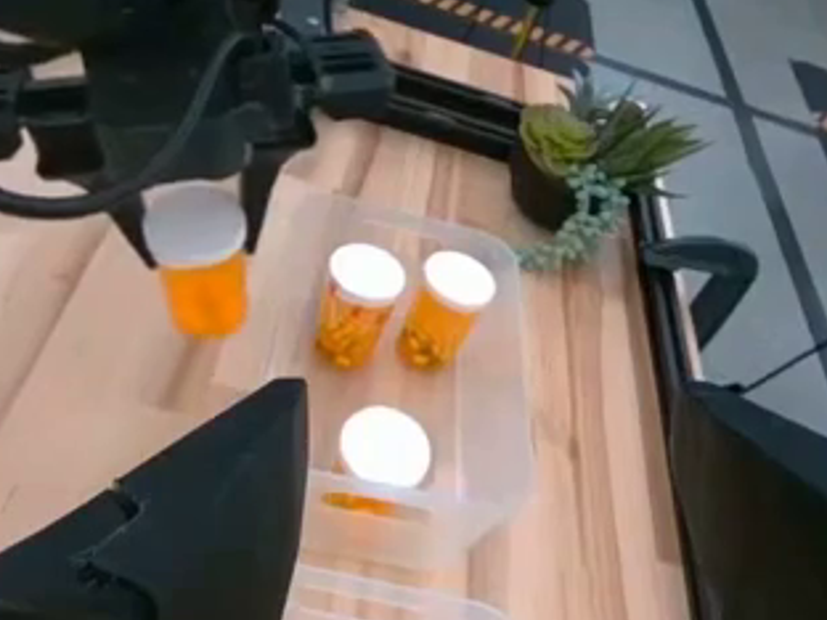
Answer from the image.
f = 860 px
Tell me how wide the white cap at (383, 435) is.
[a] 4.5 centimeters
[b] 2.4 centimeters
a

